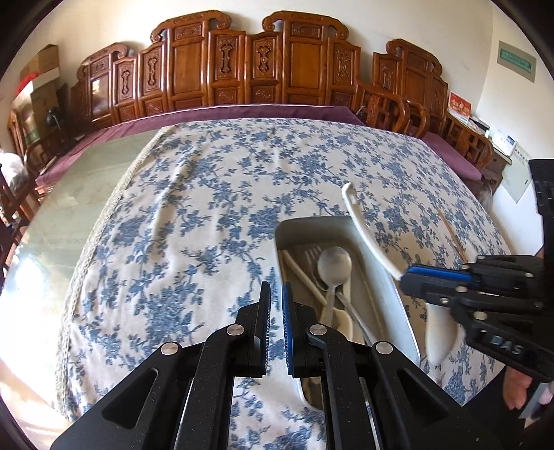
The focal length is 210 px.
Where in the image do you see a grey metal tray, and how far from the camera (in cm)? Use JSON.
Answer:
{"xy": [313, 223], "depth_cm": 26.3}

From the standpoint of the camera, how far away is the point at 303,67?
96.7 cm

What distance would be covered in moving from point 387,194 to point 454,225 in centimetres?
18.2

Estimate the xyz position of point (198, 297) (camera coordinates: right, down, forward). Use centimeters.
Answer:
(-9.5, 7.5, 23.9)

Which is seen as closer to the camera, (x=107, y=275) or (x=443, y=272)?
(x=443, y=272)

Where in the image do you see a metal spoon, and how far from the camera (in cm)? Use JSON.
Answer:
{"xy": [334, 265], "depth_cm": 25.2}

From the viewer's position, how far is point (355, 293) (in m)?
0.252

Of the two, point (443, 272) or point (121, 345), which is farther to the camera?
point (121, 345)

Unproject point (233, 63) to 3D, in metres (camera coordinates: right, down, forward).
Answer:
(-0.253, -1.008, 0.927)

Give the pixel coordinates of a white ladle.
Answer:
(367,232)

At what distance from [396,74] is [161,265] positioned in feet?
5.383

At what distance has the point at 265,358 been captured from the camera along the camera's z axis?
72 mm

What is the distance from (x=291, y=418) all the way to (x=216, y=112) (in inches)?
48.35

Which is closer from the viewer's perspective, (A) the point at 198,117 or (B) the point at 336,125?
(B) the point at 336,125

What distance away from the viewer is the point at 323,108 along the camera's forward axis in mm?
1071

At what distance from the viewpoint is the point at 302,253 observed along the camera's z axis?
11.11 inches

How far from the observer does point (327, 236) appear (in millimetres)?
284

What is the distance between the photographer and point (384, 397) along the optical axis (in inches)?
1.83

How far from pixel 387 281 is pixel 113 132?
58.92 inches

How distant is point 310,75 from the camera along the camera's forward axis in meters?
0.999
